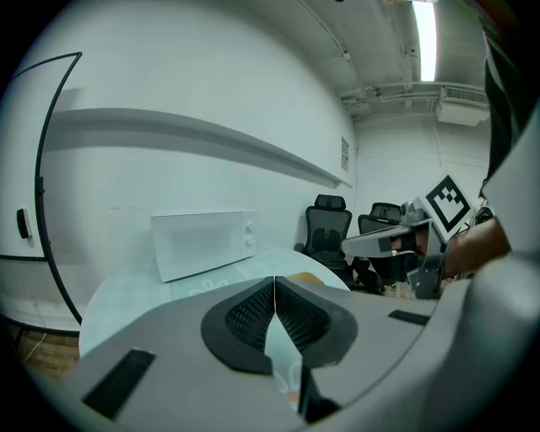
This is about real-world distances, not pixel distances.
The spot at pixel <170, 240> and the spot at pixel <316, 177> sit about 174.7 centimetres from each other.
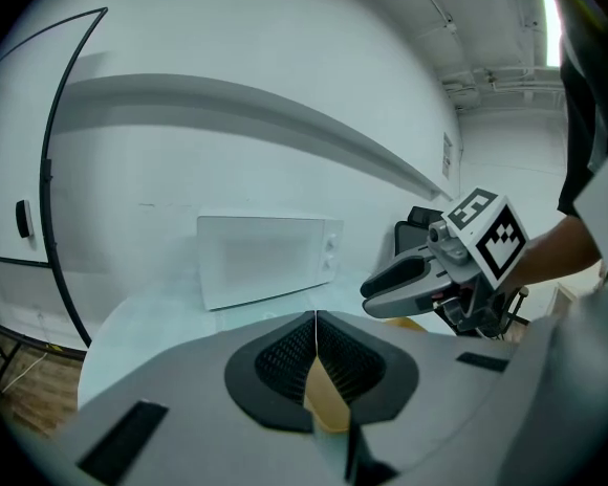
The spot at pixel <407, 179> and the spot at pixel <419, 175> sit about 13.1 centimetres from each other.
